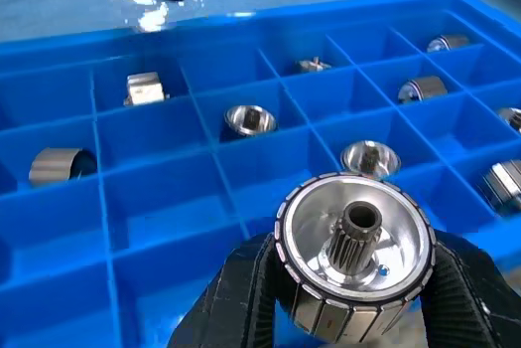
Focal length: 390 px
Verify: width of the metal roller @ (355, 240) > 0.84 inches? yes
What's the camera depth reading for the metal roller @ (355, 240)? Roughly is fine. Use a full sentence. The camera is separated from the metal roller @ (355, 240) by 3 inches.
